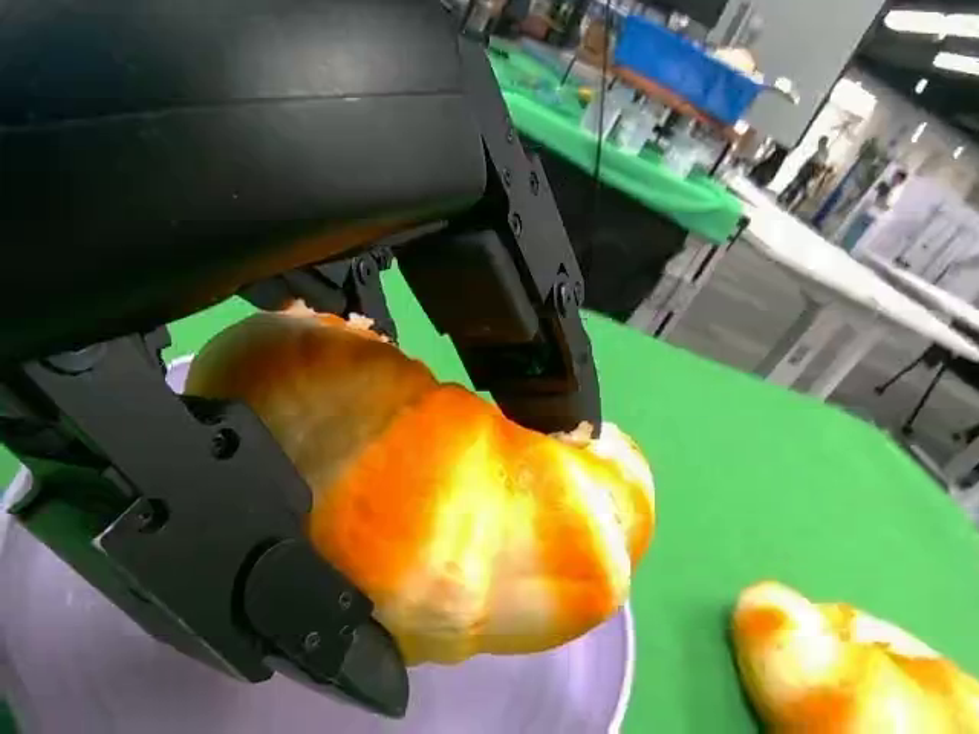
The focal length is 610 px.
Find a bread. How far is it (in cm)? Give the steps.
Position in the image: (828, 669)
Edges: (738, 658), (943, 658)
Size in the image = 943 - 738 = 205 px
Real size ~ 7.7 cm
Distance = focal length * real size / size in the image = 610 * 7.7 / 205 = 22.9 cm
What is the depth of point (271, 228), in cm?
6.5
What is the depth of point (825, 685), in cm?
21.5
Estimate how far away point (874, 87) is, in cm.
439.0
